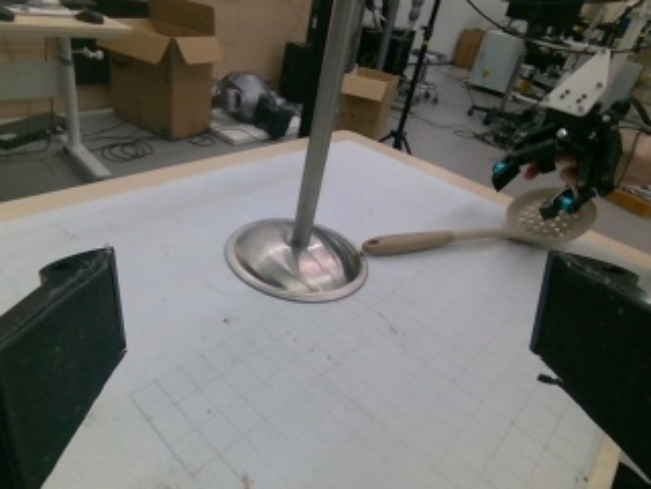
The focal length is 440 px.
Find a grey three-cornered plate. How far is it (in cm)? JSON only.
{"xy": [586, 86], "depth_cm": 46.3}
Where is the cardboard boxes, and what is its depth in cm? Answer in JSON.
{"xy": [161, 78], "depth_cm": 221.4}
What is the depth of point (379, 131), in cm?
291.1
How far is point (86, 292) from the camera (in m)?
0.074
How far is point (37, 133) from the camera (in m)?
2.063
